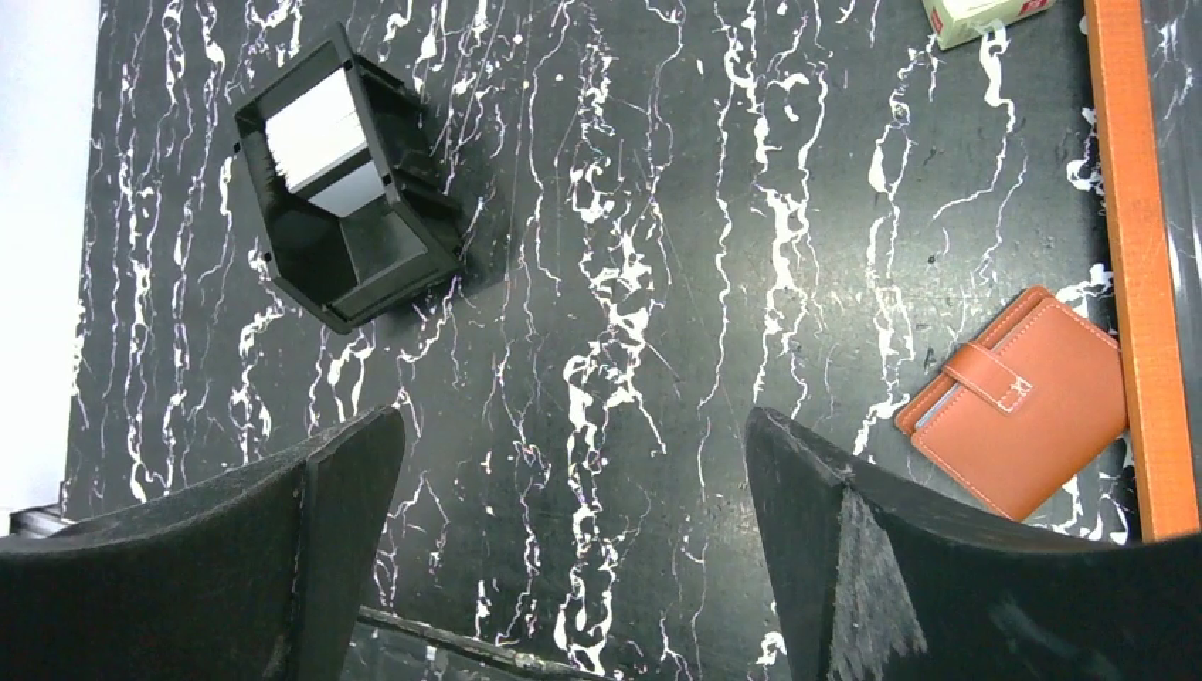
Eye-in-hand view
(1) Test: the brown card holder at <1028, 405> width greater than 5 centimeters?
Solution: Yes.
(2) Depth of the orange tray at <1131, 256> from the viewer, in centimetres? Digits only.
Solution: 29.6
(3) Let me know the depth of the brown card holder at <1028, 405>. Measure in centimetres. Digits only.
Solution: 31.4
